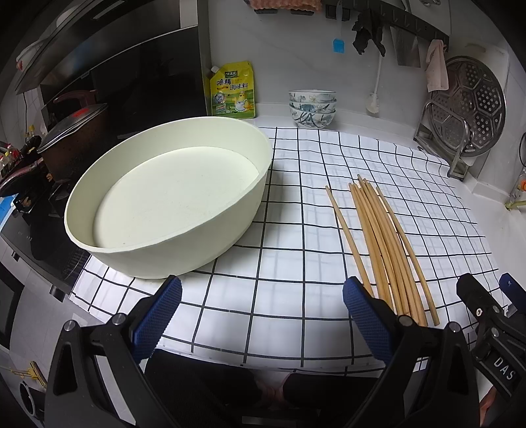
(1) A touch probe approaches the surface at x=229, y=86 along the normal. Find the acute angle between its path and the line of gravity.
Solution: 72°
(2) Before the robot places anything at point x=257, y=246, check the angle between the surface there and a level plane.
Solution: 0°
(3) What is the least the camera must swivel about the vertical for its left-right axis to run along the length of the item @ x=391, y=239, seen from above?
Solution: 75°
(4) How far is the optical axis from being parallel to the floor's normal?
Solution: 45°
